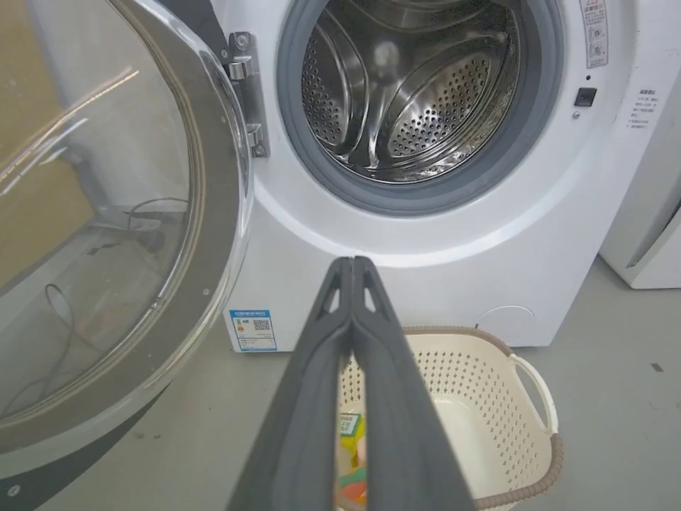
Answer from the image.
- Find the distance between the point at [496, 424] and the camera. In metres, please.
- Roughly 0.511 m
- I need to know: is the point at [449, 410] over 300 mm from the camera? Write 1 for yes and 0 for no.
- 1
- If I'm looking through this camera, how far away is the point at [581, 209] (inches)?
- Roughly 18.2 in
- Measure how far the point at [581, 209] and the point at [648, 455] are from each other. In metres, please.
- Roughly 0.407 m
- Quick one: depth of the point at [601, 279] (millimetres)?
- Roughly 828 mm
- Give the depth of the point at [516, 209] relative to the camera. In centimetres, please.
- Roughly 48.5 cm
